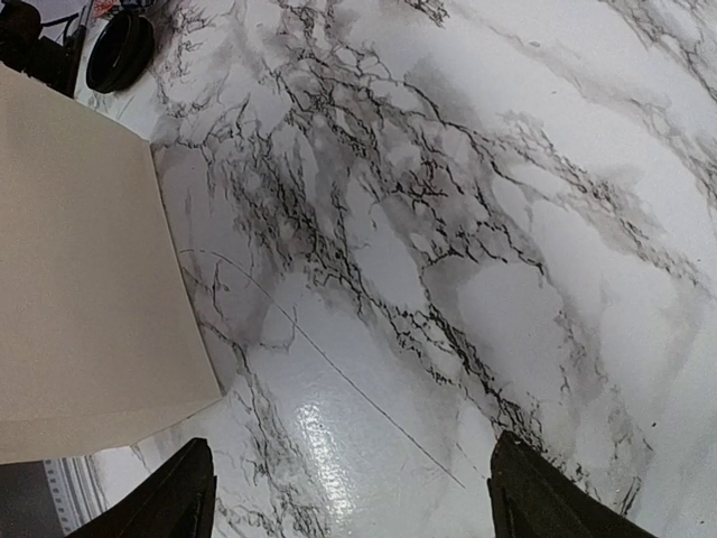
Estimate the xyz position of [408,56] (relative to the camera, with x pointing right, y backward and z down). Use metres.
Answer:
(0.034, -0.196, -0.119)

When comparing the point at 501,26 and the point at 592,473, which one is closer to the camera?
the point at 592,473

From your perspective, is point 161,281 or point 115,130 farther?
point 115,130

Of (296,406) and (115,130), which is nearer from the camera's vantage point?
(296,406)

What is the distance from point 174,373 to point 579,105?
0.24m

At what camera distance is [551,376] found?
0.14 meters

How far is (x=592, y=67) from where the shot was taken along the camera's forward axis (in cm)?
15.4

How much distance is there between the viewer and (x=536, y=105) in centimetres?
16.4

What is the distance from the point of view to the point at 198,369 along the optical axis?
0.20 m

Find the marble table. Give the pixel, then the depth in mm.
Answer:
(471,224), 168 mm

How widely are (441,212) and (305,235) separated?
7.1 cm

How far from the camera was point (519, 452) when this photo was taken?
0.08m

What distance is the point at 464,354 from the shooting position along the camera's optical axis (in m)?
0.16

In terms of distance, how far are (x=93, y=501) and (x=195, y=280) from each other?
23.5cm

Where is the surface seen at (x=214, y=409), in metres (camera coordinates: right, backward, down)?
(-0.078, -0.204, 0.083)

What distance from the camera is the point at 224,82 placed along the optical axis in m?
0.25

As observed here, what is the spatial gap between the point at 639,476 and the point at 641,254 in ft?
0.32

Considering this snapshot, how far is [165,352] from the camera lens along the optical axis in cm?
18.3
